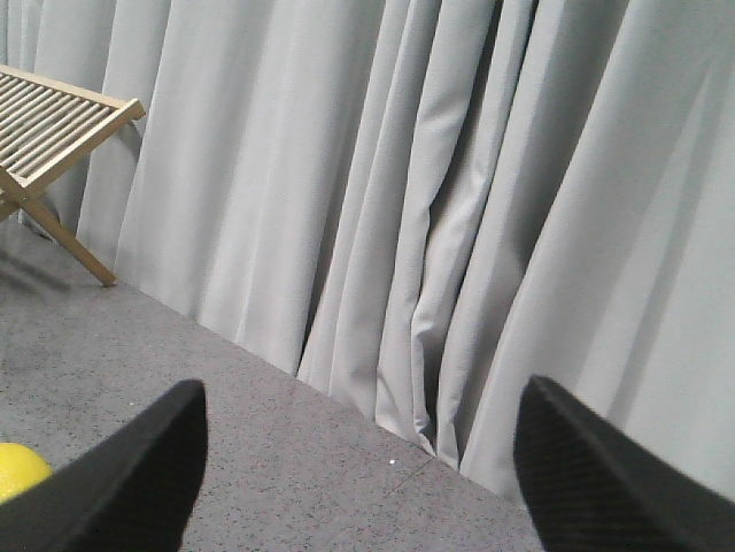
I'm trying to aim at the lemon — tell me the sideways and up/down shift. In millimeters, please. Left: 199 millimetres / down: 155 millimetres.
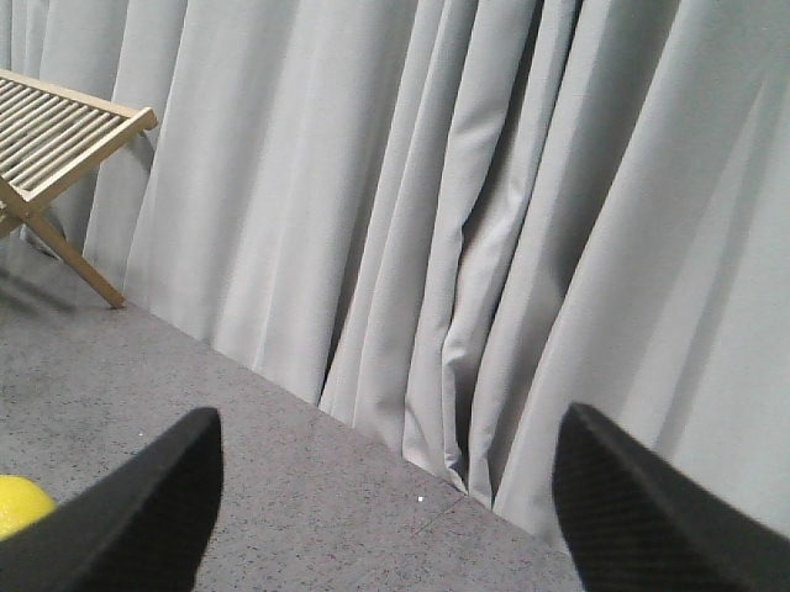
I'm trying to aim at the lemon — tell me the sideways and up/down shift. In millimeters, please. Left: 198 millimetres / down: 155 millimetres.
